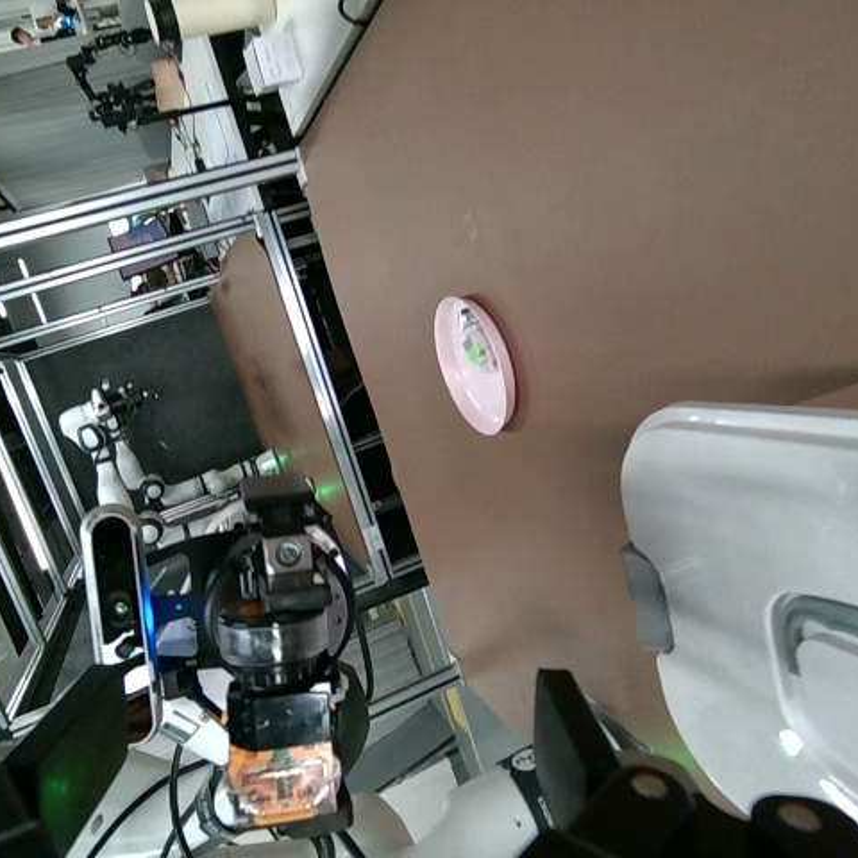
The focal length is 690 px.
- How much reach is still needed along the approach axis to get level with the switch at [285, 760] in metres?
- About 0.146 m
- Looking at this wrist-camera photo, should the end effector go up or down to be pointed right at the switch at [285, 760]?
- Down
